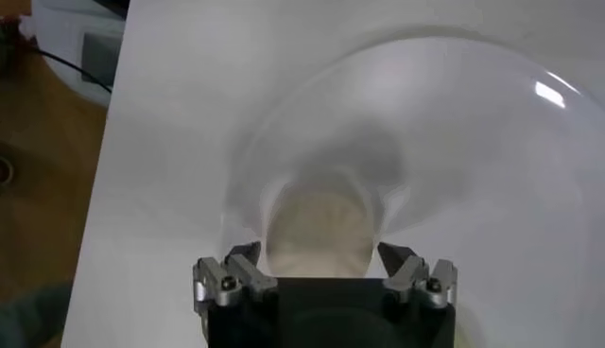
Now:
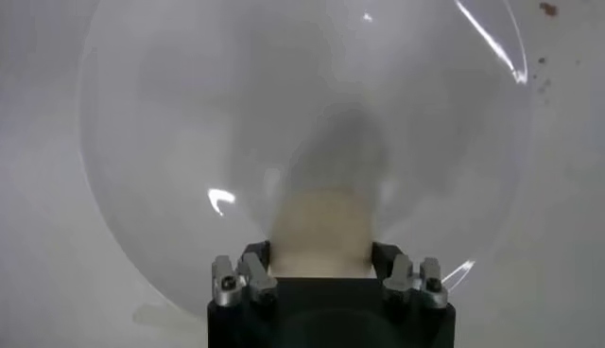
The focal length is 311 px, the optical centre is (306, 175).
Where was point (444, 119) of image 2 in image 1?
[561, 246]
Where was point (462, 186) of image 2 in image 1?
[585, 316]
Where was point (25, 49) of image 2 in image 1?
[174, 176]
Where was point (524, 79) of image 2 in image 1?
out of view
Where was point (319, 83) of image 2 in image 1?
[433, 210]
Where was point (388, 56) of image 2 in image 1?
[502, 185]
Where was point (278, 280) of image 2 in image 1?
on the gripper
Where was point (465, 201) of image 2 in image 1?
[589, 333]
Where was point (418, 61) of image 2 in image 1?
[532, 190]
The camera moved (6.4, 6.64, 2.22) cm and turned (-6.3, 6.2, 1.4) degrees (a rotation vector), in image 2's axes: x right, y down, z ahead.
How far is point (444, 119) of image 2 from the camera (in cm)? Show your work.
In image 1: (561, 246)
Lens distortion: small
Corrected for the turn = (561, 246) rotated by (6.3, -6.2, -1.4) degrees = (507, 202)
Disparity in y = 202 - 119 = 83 px
Pixels from centre = 202 - 175 = 27 px
Depth = (focal length * move down - pixels from centre * move ahead) / disparity = (311 * 6.64 - 27 * 2.22) / 83 = (2065.04 - 59.94) / 83 = 2005.1 / 83 = 24.2 cm
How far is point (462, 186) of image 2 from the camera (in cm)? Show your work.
In image 1: (585, 316)
Lens distortion: small
Corrected for the turn = (585, 316) rotated by (6.3, -6.2, -1.4) degrees = (523, 261)
Disparity in y = 261 - 186 = 75 px
Pixels from centre = 261 - 175 = 86 px
Depth = (focal length * move down - pixels from centre * move ahead) / disparity = (311 * 6.64 - 86 * 2.22) / 75 = (2065.04 - 190.92) / 75 = 1874.12 / 75 = 25.0 cm
